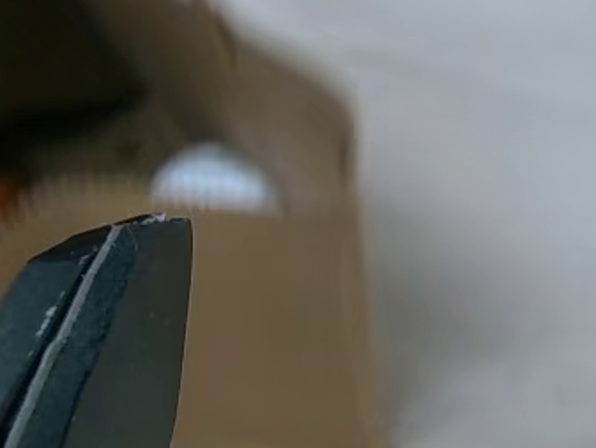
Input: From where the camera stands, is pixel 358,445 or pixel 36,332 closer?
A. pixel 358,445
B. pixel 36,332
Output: B
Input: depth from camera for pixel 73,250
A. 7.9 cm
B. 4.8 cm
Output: A
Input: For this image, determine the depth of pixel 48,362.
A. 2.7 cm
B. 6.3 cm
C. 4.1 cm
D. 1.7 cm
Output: B
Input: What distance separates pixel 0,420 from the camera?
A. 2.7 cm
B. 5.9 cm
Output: B
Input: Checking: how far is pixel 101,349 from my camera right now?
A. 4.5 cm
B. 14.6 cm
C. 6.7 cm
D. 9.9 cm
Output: C
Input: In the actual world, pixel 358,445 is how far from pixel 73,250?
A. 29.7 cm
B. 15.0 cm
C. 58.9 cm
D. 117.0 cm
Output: B
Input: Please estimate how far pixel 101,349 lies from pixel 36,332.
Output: 0.6 cm.
